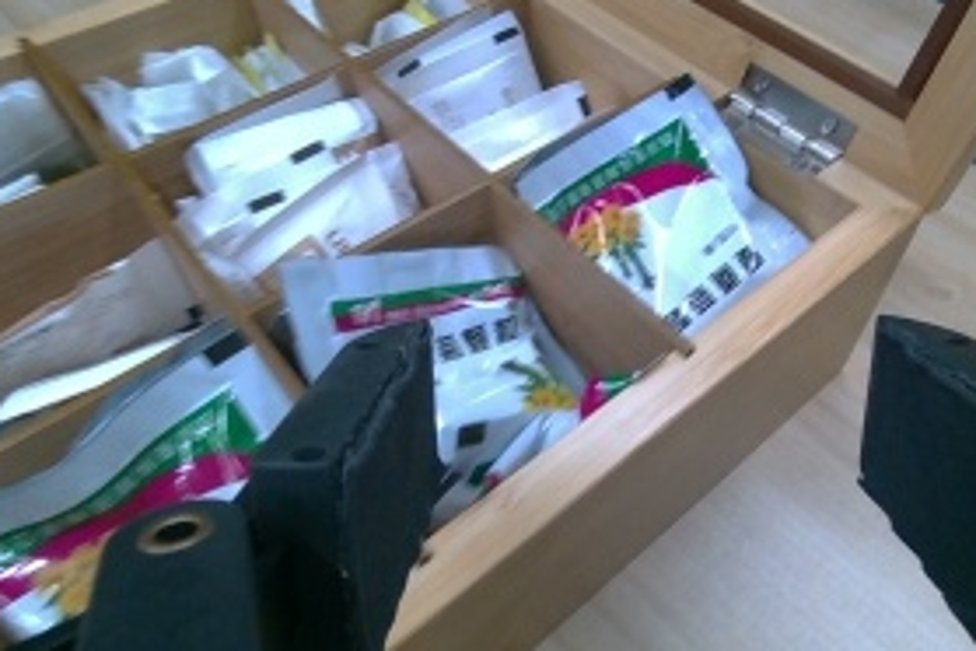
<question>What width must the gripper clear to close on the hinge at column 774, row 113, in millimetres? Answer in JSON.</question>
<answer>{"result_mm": 15}</answer>
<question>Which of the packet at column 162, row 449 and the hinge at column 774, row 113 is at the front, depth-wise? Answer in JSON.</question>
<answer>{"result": "packet"}</answer>
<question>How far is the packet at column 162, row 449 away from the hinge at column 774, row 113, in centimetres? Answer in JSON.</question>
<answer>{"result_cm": 17.6}</answer>
